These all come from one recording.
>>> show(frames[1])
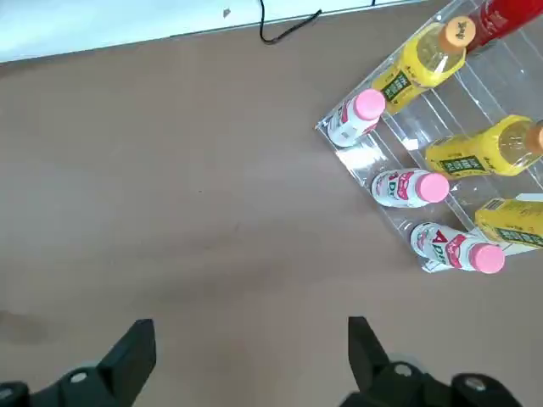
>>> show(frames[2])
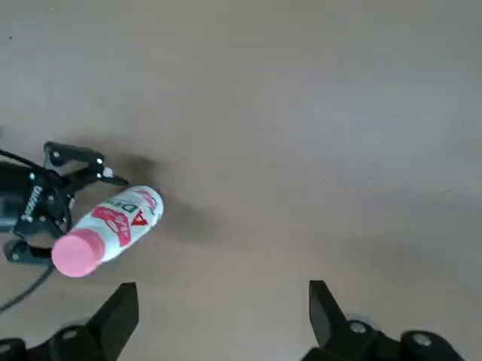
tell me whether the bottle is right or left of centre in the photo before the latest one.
right
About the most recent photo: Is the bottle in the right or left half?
left
